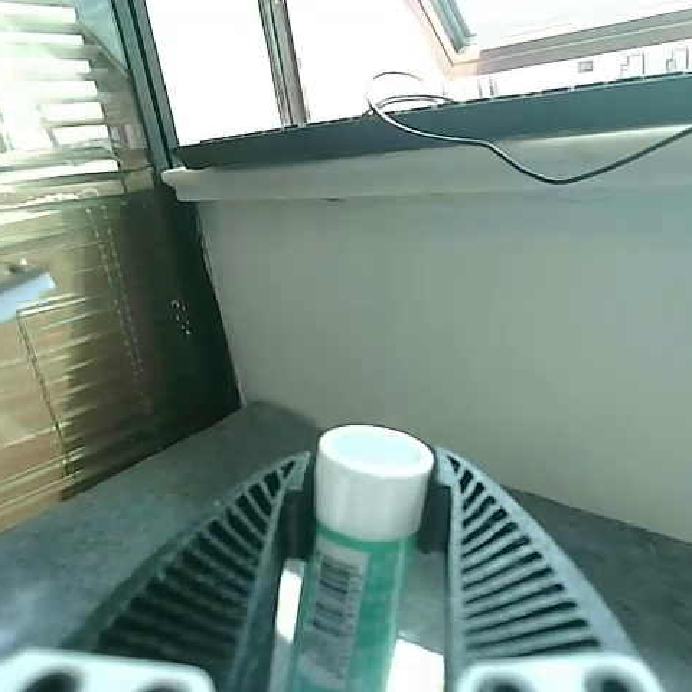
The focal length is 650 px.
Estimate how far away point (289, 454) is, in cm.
63.5
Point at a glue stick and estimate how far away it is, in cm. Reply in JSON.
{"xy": [372, 469], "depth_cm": 11.4}
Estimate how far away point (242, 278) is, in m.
0.70
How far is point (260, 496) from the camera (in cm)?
11.5
